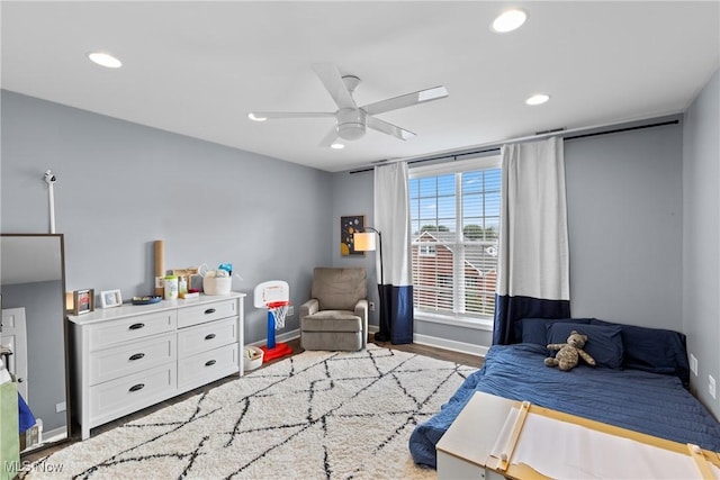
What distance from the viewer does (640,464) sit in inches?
43.4

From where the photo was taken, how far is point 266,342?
4121 millimetres

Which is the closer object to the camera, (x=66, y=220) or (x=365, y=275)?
(x=66, y=220)

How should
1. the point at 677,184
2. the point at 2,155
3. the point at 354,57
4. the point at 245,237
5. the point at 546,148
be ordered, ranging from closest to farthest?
the point at 354,57 → the point at 2,155 → the point at 677,184 → the point at 546,148 → the point at 245,237

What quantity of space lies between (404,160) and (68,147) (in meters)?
3.40

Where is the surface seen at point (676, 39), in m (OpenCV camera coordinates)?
(1.67, -1.06, 1.70)

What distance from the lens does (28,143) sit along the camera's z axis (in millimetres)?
2354

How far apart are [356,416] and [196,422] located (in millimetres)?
1201

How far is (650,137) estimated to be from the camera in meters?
2.84

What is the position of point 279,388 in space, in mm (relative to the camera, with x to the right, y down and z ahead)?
(-741, 1367, 2963)

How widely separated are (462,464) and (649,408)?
1.74m

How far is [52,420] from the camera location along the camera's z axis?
223 centimetres

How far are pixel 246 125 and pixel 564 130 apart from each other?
3.05 meters

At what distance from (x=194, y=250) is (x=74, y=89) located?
166cm

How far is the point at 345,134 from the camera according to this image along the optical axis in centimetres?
209

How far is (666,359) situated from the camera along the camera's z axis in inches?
102

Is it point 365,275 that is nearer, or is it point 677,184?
point 677,184

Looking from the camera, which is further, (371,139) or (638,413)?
(371,139)

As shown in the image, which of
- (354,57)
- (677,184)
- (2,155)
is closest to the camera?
(354,57)

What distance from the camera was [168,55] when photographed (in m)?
1.84

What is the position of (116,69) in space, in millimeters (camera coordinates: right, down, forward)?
(-1498, -1052, 1979)

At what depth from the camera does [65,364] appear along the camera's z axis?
2.26m

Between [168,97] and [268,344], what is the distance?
2.79 metres
